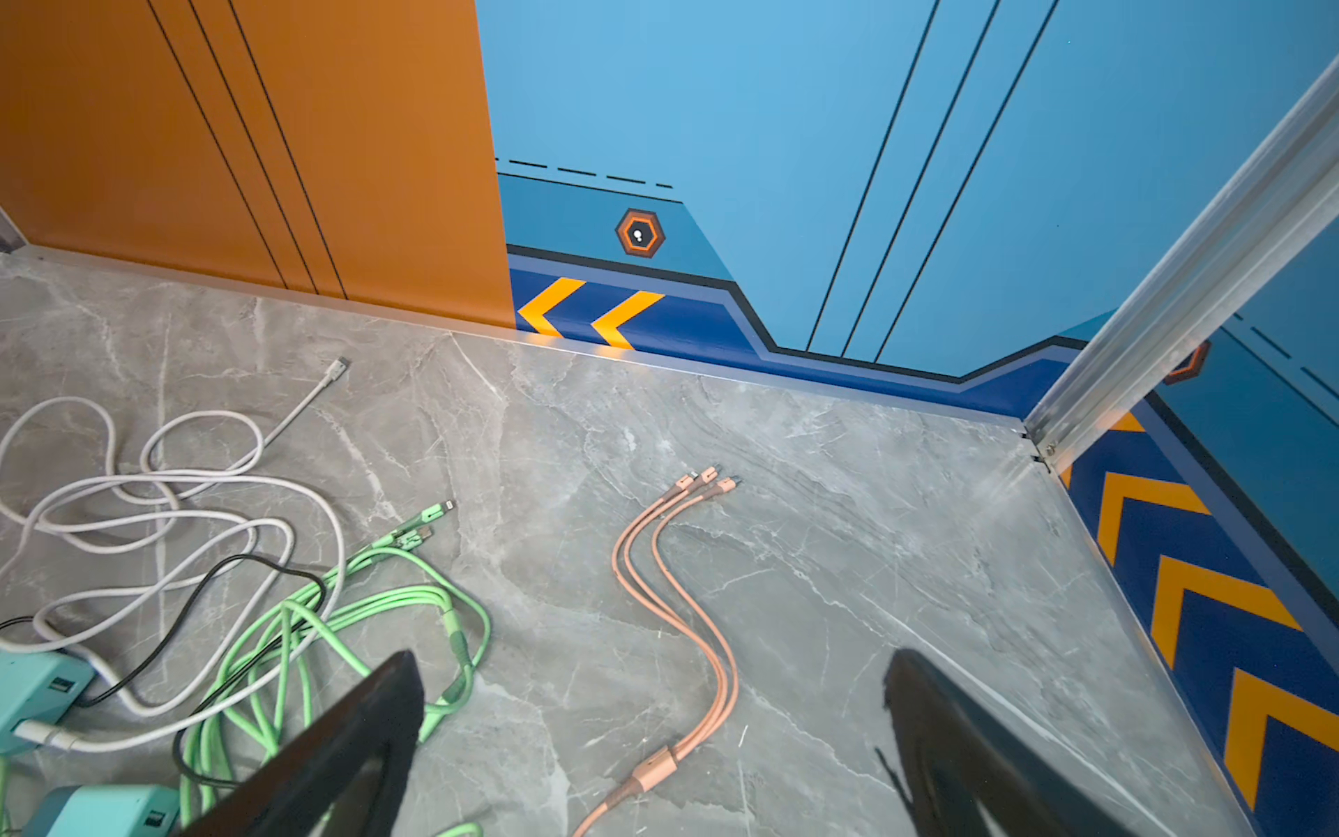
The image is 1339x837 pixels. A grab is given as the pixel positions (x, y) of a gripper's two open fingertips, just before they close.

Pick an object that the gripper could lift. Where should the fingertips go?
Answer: [[428, 640], [475, 601]]

